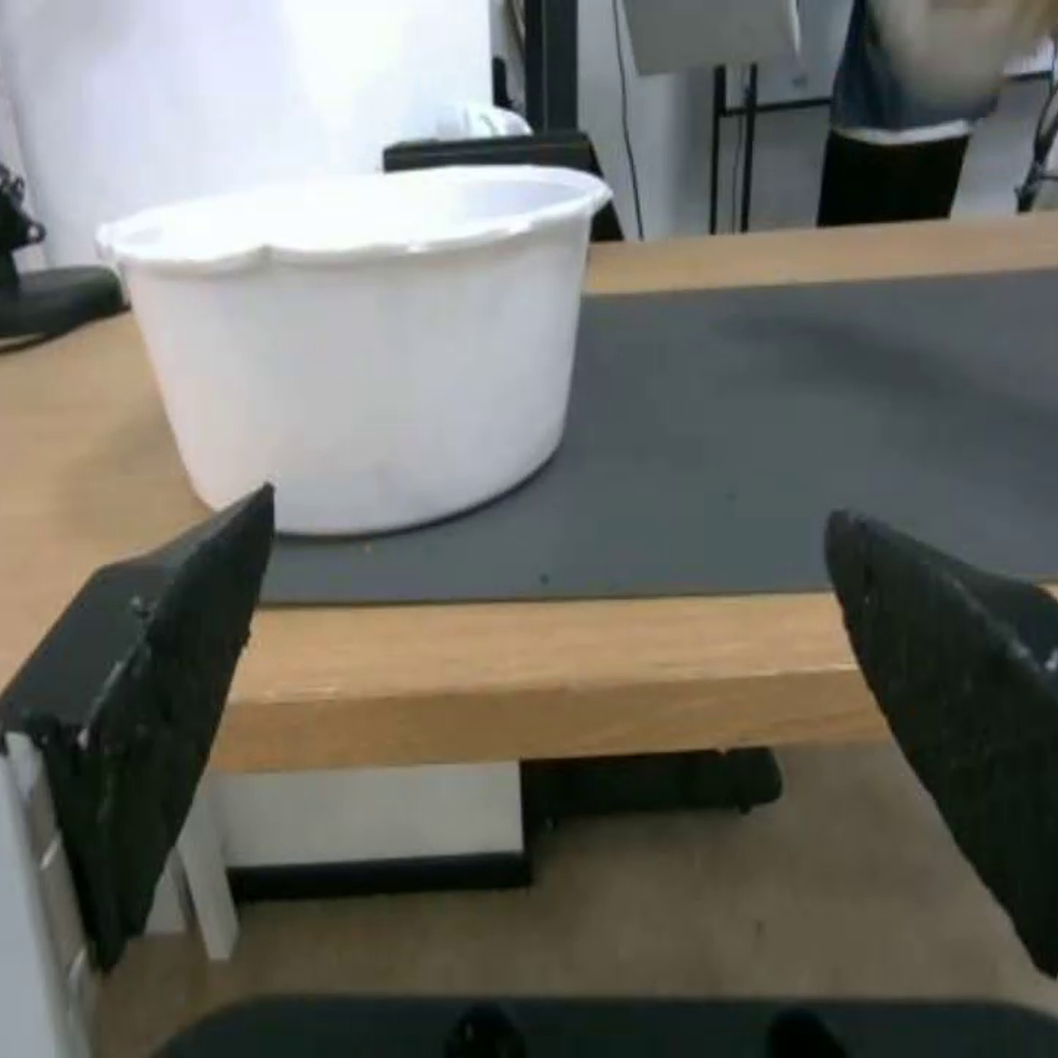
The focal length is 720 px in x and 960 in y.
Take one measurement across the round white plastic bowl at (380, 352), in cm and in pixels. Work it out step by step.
Real size ≈ 18.1 cm
Opposite edges: (156, 376), (575, 332)
Apparent size = sqrt((575 - 156)^2 + (376 - 332)^2) = 421 px
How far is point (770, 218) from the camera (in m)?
2.832
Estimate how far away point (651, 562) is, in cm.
28.0
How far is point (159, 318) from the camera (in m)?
0.280
